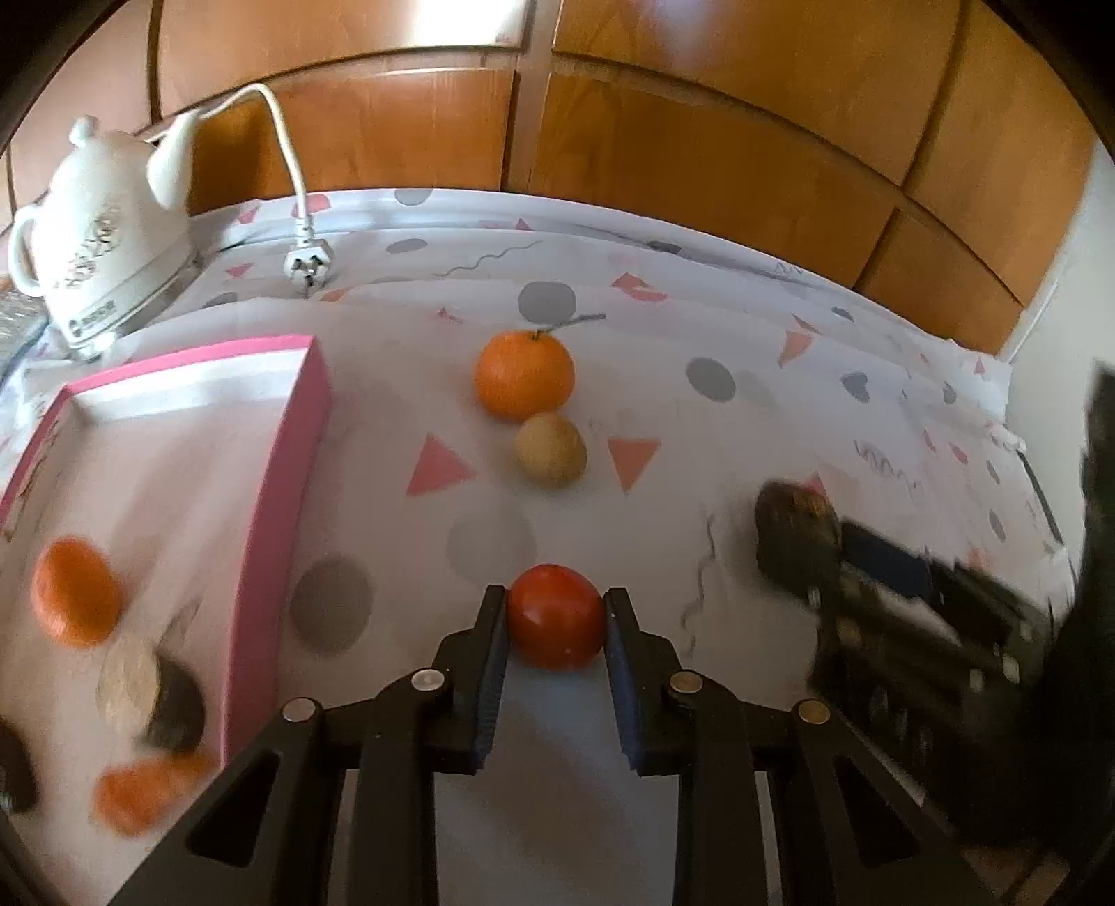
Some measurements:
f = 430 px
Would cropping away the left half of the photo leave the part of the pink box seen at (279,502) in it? no
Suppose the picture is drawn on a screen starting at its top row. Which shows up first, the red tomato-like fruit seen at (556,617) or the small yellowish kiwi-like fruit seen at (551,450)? the small yellowish kiwi-like fruit
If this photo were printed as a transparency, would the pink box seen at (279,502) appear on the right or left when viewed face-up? left
